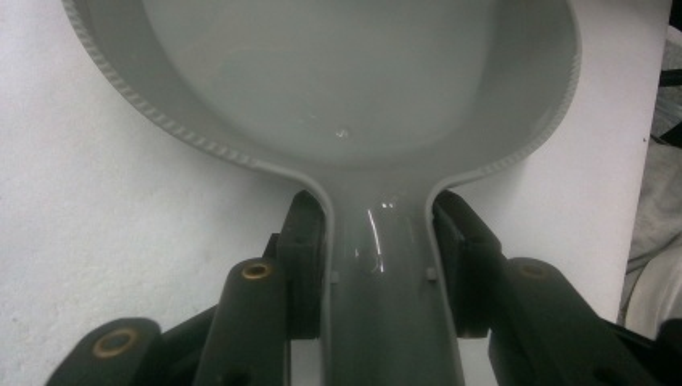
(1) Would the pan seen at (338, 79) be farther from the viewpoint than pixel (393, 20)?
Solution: no
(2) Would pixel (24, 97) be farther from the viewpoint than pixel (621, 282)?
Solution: no
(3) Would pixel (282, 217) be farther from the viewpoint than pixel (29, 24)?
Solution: no
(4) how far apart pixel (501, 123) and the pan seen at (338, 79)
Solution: 5.8 centimeters
